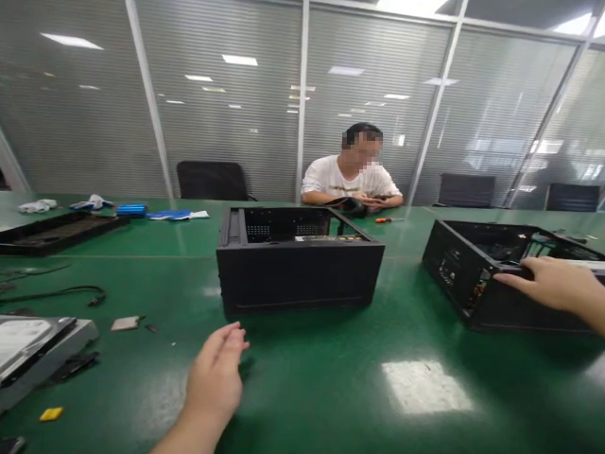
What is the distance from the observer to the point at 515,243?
747 millimetres

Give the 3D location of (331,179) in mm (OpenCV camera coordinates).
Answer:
(165, -335, 1690)

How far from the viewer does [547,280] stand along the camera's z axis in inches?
14.19

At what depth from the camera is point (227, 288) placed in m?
0.488

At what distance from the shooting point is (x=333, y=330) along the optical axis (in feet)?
1.558

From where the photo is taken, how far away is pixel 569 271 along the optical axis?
1.216ft

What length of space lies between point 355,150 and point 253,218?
859 mm

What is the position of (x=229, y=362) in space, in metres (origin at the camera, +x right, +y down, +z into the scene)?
(-0.077, 0.189, 0.293)

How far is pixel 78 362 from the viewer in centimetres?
38.9

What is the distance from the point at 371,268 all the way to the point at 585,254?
478 mm

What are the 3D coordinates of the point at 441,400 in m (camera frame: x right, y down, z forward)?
(0.177, 0.292, 0.322)

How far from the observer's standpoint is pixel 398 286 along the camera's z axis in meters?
0.667

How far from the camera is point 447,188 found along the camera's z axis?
7.694 feet

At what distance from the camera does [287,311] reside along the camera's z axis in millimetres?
519

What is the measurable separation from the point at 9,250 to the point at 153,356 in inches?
26.26

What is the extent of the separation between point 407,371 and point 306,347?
0.154 meters
